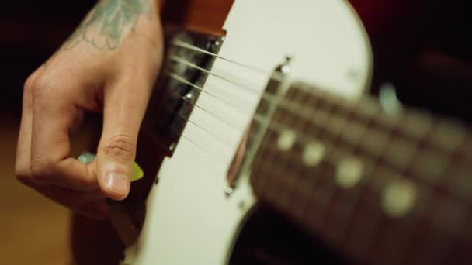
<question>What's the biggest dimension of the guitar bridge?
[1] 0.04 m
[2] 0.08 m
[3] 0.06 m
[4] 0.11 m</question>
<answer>[2]</answer>
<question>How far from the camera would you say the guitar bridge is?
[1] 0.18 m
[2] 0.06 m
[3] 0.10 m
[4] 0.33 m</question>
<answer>[4]</answer>
